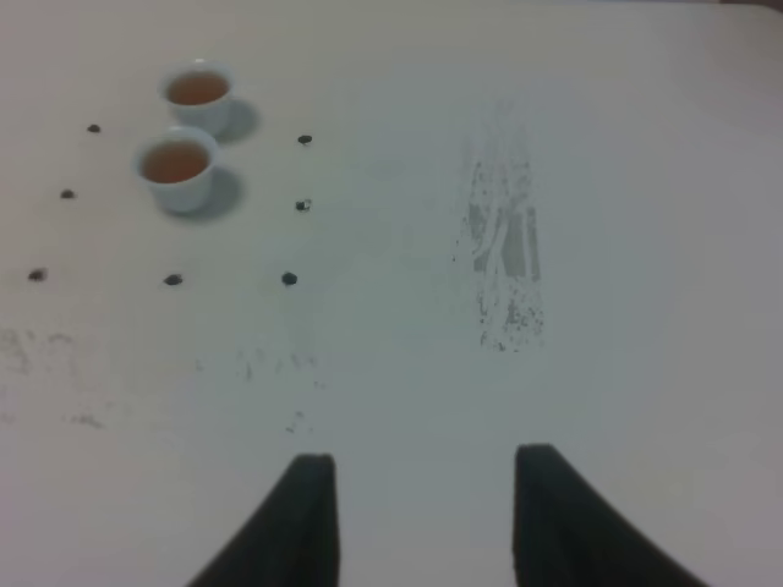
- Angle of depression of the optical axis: 52 deg
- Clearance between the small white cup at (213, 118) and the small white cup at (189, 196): 2.8cm
